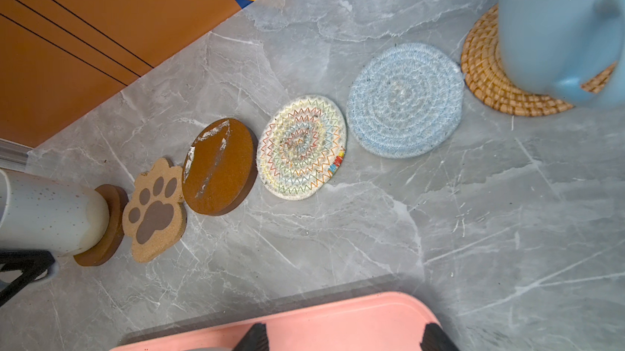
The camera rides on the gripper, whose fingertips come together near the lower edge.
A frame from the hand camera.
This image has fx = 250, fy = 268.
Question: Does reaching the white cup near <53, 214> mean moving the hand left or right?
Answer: Should be left.

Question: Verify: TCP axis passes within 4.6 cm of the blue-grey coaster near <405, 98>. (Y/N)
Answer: N

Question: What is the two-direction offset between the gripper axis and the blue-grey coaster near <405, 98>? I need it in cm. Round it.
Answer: To center the blue-grey coaster near <405, 98> on the tool axis, the gripper moves 5 cm right and 6 cm up.

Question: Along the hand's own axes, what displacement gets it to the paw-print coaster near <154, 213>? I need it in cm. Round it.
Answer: It's 24 cm left, 8 cm down and 21 cm forward in the gripper's frame.

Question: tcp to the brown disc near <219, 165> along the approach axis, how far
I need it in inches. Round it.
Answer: 8 in.

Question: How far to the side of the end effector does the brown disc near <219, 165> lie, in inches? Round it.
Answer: My estimate is 6 in left.

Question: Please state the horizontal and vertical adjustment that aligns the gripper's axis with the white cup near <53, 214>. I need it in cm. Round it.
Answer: Aligning the claw with the white cup near <53, 214> in the gripper frame takes 33 cm left and 6 cm down.

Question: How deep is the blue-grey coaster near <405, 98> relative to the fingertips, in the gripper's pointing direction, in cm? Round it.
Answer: I'd say 17 cm.

